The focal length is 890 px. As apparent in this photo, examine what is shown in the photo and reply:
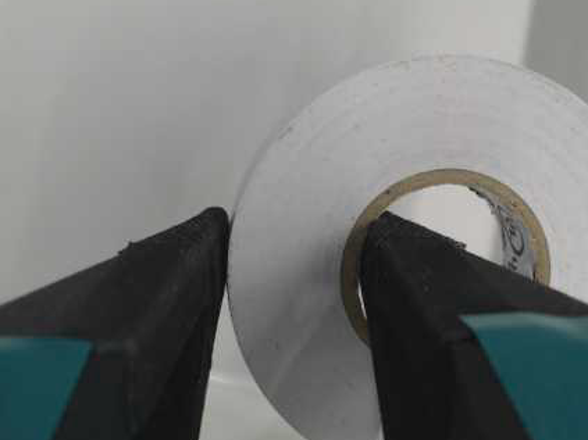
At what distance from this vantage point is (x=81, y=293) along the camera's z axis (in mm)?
108

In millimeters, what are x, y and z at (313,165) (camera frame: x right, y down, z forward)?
(3, -8, 133)

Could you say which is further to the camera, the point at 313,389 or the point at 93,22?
the point at 93,22

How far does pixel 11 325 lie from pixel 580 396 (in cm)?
6.0

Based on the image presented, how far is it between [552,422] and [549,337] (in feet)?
0.036

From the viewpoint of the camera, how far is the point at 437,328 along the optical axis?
0.289ft

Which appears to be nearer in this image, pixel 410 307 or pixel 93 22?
pixel 410 307

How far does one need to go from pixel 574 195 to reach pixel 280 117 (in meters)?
0.101

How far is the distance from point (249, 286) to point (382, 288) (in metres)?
0.025

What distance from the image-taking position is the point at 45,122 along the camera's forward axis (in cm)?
22.6

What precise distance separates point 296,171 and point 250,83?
94 millimetres

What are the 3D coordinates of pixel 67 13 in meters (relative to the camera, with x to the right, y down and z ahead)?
(-0.059, -0.054, 0.227)

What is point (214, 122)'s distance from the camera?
22.3 centimetres

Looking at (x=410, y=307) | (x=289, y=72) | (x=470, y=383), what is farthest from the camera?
(x=289, y=72)

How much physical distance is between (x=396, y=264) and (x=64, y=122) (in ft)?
0.455

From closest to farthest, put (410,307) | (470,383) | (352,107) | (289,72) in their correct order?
1. (470,383)
2. (410,307)
3. (352,107)
4. (289,72)

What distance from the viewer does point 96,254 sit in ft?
0.730

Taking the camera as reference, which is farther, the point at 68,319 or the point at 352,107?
the point at 352,107

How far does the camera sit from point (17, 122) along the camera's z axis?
0.741 ft

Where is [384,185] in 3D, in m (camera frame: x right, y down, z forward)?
(0.014, -0.005, 0.134)

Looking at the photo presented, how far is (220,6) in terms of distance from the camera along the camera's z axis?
224 millimetres

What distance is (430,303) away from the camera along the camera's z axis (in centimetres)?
9.6

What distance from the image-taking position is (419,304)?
0.315ft
